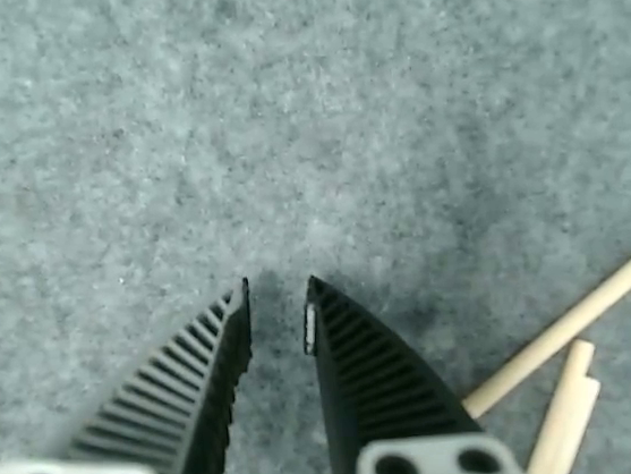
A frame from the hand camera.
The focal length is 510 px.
* **measured depth of pixel <7, 390>:** 13.3 cm
* **3D distance between pixel <435, 320> and pixel <7, 390>:** 11.7 cm
* **pixel <427, 204> depth:** 14.5 cm
* **pixel <163, 243> camera depth:** 13.6 cm
* **depth at pixel <335, 3>:** 13.7 cm
* **pixel <213, 206> camera range:** 13.7 cm
